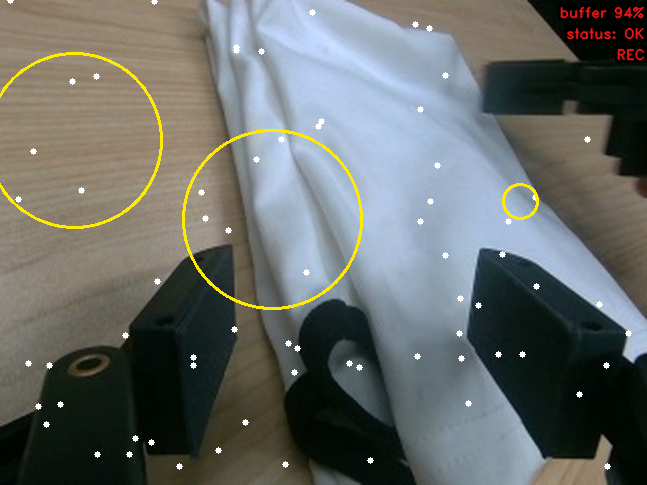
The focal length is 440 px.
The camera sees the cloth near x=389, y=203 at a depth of 14 centimeters.
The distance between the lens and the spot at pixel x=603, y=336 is 7 centimeters.
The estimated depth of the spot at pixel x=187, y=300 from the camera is 7 centimeters.
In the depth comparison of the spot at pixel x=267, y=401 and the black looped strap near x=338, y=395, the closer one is the black looped strap near x=338, y=395.
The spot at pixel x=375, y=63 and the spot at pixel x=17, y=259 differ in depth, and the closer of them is the spot at pixel x=17, y=259.
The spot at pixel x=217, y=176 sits 15 centimeters from the camera.
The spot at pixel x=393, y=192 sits 15 centimeters from the camera.
